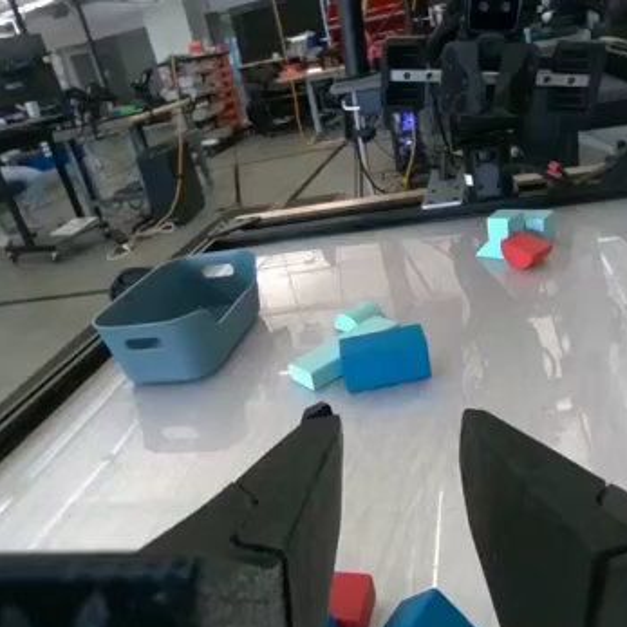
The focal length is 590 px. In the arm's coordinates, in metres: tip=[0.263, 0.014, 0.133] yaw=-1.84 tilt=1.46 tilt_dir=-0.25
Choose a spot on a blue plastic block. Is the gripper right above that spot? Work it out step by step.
Blue plastic block: at (383, 355)
Spot straight below the gripper: below the picture
Offset right in the picture ~ -0.011 m
Offset up in the picture ~ 0.235 m
Picture right, in the arm's axes = (cos(yaw), sin(yaw)) = (cos(-1.84), sin(-1.84)) = (-0.266, -0.964)
Picture up, in the arm's axes = (-sin(yaw), cos(yaw)) = (0.964, -0.266)
Move = offset right * picture right + offset up * picture up = -0.011 * (-0.266, -0.964) + 0.235 * (0.964, -0.266) = (0.229, -0.052) m
Goal = tip + move = (0.263, 0.014) + (0.229, -0.052) = (0.492, -0.038) m
Length of the move = sqrt(0.229**2 + (-0.052)**2) = 0.235 m
Lined up (within 0.02 m)? 0.235 >= 0.02, so no
